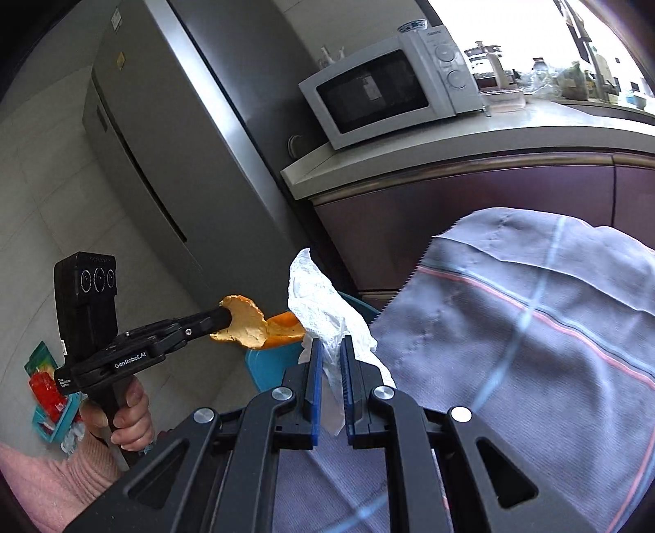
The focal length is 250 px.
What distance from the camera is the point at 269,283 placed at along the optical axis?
758 millimetres

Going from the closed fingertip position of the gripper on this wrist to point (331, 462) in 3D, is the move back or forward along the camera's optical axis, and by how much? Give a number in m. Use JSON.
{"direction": "forward", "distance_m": 0.020}

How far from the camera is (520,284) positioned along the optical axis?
0.561ft

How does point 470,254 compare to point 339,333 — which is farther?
point 470,254

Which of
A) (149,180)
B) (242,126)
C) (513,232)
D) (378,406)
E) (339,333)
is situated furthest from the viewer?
(149,180)

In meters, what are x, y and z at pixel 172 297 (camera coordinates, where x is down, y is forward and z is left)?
(0.075, 1.144, 0.829)

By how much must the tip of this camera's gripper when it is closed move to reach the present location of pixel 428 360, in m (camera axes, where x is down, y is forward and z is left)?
(0.023, 0.050, -0.076)

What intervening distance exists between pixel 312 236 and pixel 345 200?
0.157 metres

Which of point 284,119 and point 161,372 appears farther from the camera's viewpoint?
point 161,372

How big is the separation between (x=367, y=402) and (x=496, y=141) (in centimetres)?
45.5

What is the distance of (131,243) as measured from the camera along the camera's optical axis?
0.959 metres

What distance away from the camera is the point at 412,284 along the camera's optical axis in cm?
24.9

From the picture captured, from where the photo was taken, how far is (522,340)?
0.139m

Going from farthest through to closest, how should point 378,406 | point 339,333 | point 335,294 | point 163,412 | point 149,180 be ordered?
point 163,412 → point 149,180 → point 335,294 → point 339,333 → point 378,406

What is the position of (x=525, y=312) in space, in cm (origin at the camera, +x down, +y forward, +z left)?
(2.2, 15.0, -15.3)

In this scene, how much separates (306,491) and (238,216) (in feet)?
1.992

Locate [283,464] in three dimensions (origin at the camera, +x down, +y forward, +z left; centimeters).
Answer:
(14.5, 16.1, 3.7)

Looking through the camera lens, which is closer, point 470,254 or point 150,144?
point 470,254

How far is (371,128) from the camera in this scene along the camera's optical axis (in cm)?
57.4

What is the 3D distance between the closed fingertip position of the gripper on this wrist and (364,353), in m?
0.018

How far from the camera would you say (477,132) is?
1.054 ft

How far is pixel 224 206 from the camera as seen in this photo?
59.9 centimetres

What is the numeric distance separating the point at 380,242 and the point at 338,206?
0.132m

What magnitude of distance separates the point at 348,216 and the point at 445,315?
1.397 ft

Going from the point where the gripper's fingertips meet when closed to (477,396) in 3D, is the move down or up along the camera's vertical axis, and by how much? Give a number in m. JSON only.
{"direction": "down", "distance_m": 0.040}

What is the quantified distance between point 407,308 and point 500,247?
4.69 inches

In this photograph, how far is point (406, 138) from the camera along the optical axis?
464mm
